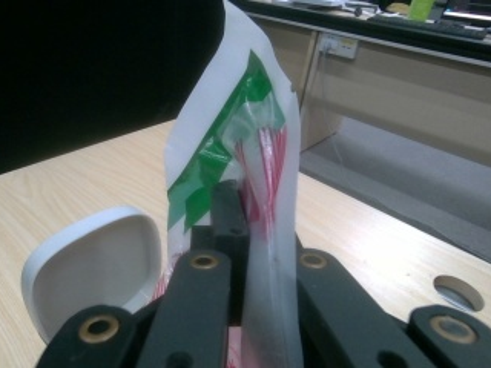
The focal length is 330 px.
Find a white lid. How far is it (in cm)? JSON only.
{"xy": [92, 266], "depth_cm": 16.5}
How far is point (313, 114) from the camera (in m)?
1.992
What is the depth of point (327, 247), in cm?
42.1
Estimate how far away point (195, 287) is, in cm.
6.3
